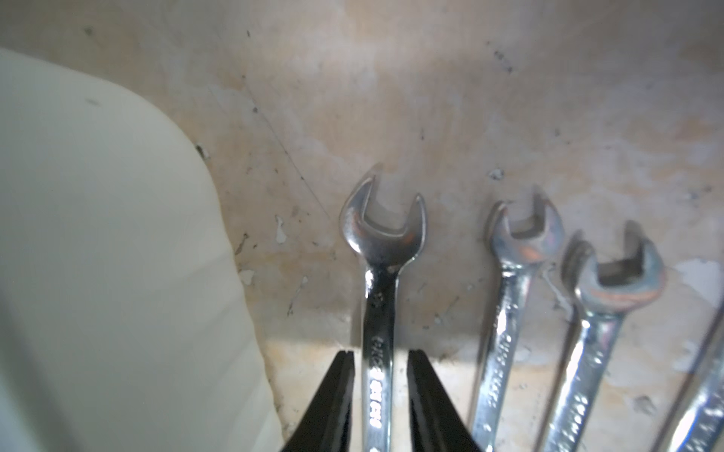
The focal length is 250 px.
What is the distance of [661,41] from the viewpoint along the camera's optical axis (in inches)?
2.75

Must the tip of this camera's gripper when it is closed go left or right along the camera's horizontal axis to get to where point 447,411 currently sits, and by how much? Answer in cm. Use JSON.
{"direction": "right", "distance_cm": 1.9}

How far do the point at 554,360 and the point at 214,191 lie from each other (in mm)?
139

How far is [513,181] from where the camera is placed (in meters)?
0.082

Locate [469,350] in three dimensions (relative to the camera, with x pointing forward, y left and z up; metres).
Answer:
(0.098, -0.040, -0.046)

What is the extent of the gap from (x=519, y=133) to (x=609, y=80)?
2.7 cm

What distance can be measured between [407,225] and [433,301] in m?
0.029

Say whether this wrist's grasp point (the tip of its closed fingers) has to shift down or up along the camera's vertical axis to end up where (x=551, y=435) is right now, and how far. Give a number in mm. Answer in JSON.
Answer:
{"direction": "down", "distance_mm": 28}

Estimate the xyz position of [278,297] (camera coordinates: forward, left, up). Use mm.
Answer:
(101, 35, -28)

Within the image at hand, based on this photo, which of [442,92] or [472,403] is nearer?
[442,92]

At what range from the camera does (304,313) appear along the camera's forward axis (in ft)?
0.334

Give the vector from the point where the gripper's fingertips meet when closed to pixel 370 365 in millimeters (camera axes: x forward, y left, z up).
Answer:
(3, -1, -1)

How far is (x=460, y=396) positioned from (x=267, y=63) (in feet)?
0.444

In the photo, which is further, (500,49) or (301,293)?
(301,293)

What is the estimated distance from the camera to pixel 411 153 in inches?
3.28

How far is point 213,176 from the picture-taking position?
9.2 centimetres

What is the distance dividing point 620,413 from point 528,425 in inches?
1.31

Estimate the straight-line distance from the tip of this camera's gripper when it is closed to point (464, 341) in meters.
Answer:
0.038

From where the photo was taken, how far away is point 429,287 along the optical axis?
0.307 ft

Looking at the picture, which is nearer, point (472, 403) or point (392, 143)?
point (392, 143)

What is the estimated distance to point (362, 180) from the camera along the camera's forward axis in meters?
0.087

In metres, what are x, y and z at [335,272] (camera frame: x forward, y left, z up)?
(0.096, 0.011, -0.017)

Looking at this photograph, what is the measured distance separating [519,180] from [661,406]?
0.326 ft

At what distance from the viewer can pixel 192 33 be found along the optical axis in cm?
8.2

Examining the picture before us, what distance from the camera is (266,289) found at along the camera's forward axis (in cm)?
10.1
